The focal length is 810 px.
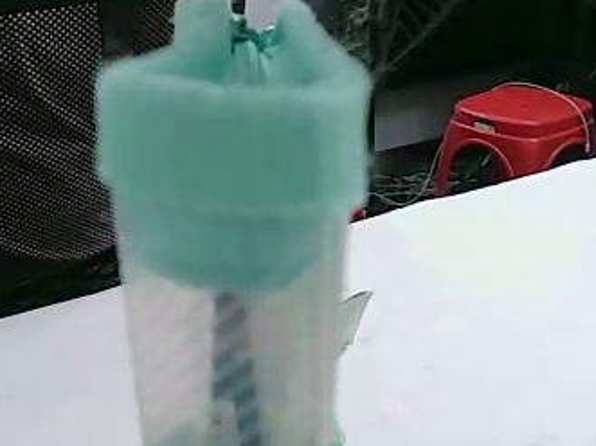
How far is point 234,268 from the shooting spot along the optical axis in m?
0.087

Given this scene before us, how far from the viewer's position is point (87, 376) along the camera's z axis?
384mm

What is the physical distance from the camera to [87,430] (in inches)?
13.63

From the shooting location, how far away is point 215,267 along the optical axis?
0.087 metres

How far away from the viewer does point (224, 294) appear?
0.088m

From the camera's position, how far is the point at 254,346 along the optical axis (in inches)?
3.52

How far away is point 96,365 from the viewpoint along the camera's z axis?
0.390 metres

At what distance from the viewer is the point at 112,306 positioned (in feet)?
1.436

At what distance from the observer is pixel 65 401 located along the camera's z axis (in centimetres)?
36.7

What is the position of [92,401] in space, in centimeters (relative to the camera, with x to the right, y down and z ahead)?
(-9.4, 8.2, 36.4)
